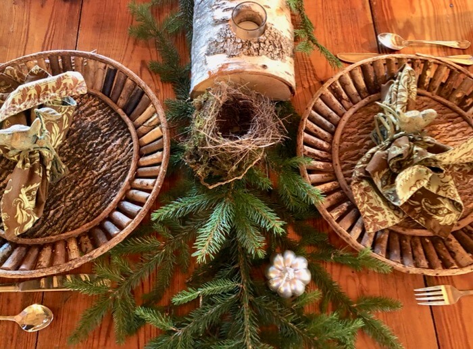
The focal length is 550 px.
### How much is the distance from the gold spoon at (403, 42) to the small ceramic pumpkin at (288, 274)?
18.8 inches

### Quick check: width of the small ceramic pumpkin?
2.5 inches

### how big is the gold spoon at (403, 42) lengthwise
6.3 inches

### Of the gold spoon at (403, 42) and the small ceramic pumpkin, which is a longer way from the camera?
The gold spoon

### Along its longest axis, how long is the gold flatware handle at (443, 43)?
4.4 inches

### What depth does the camera see the gold flatware handle at (443, 43) at?
37.7 inches

